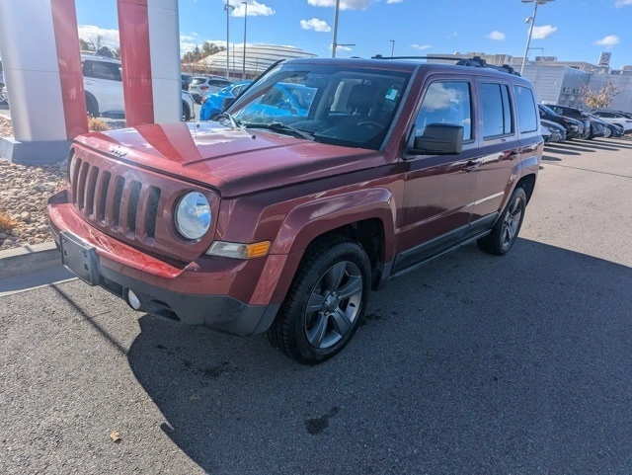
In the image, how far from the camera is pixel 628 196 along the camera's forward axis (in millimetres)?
10188

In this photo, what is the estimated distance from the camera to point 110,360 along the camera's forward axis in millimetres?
2865

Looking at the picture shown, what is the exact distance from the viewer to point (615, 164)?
16016mm

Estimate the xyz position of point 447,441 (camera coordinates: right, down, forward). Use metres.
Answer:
(0.72, 1.11, 2.44)

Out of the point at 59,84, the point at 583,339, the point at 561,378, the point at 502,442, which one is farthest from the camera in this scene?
the point at 59,84

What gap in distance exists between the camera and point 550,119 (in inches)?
855

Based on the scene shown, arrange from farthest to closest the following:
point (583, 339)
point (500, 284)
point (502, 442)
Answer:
point (500, 284) > point (583, 339) > point (502, 442)

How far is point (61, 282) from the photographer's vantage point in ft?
12.5

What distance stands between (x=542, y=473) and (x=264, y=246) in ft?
6.00

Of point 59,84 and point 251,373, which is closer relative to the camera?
point 251,373

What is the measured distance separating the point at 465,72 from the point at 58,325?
12.4ft

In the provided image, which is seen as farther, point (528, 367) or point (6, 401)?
point (528, 367)

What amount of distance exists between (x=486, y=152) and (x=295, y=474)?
323 cm

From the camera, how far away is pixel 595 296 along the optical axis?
14.8ft

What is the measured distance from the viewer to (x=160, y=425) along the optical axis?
7.85ft

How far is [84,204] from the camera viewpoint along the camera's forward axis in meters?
2.82

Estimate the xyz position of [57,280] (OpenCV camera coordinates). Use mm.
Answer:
(-2223, 374, 3863)

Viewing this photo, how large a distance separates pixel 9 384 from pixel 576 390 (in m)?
3.52

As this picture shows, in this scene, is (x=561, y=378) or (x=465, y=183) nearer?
(x=561, y=378)

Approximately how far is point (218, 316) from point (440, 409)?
1.44 meters

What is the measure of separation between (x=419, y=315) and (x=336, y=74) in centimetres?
211

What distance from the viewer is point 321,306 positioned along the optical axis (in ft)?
9.44

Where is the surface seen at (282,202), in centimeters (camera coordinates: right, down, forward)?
(-17, -18, 233)
